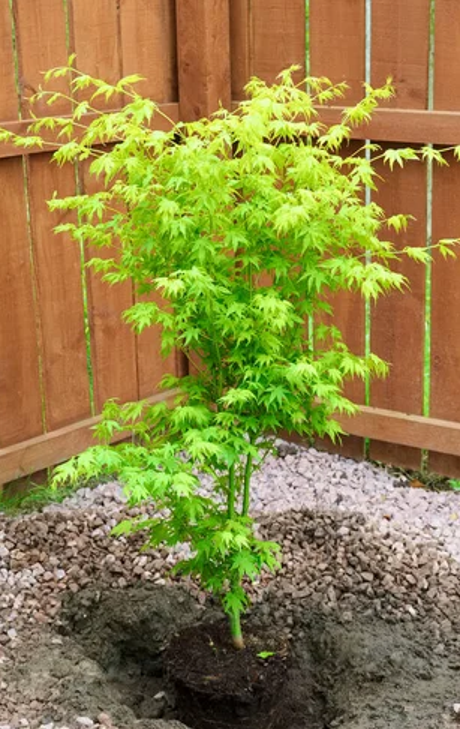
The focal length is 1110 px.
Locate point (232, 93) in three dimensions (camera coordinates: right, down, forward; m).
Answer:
(0.01, -1.12, 4.60)

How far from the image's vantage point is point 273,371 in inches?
116

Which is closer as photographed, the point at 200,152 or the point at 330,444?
the point at 200,152

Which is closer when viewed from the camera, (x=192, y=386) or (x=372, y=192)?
(x=192, y=386)

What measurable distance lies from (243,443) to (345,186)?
29.3 inches

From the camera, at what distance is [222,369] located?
3.11 meters

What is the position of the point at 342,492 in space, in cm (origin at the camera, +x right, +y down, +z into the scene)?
(44, 50, 431)

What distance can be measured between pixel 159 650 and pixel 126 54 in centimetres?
226

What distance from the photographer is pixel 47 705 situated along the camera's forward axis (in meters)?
2.97

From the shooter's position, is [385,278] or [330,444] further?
[330,444]

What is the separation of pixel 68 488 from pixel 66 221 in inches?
40.7

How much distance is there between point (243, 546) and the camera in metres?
3.27

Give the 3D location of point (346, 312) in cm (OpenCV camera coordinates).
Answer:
(47, -21, 449)

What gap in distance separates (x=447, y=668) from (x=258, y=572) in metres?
0.61

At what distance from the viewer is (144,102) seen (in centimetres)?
295

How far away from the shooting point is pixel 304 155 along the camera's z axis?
2903mm

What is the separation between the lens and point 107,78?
4236 mm

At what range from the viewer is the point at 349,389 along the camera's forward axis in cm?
457

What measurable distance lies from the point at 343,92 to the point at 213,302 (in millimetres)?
1698

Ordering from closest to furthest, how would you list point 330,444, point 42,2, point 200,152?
point 200,152
point 42,2
point 330,444

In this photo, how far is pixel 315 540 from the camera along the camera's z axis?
3860 millimetres

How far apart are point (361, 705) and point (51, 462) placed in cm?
174

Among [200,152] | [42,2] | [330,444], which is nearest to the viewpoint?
[200,152]
